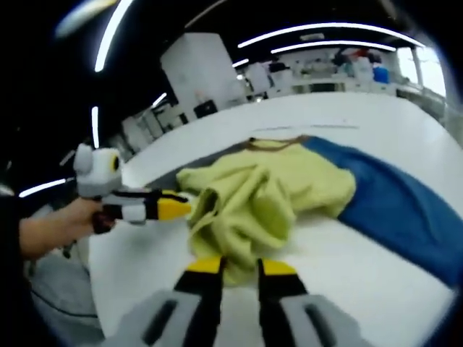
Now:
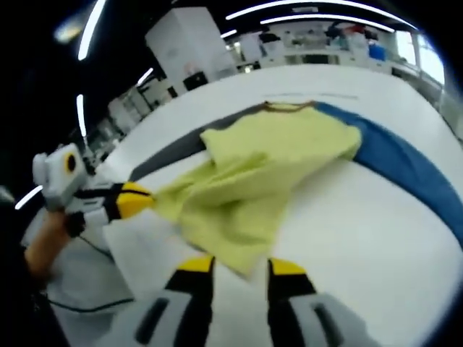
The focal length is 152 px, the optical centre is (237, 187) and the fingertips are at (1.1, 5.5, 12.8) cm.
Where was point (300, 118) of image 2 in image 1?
[285, 156]
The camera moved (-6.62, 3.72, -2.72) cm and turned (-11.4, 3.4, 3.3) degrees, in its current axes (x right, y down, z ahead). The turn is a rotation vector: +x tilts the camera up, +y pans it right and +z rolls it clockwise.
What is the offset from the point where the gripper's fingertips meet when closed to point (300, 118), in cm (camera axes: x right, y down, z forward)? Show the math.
Match in image 1: (285, 156)
Lens distortion: too large to triangulate
Depth by eye ≈ 25.4 cm
Right of the camera ≈ 12.1 cm
Down from the camera ≈ -13.4 cm
Offset = (right, down, depth) - fingertips = (12.1, -13.4, 25.4) - (1.1, 5.5, 12.8) = (11.0, -18.9, 12.6) cm
If I closed now, would that point be between the fingertips? no
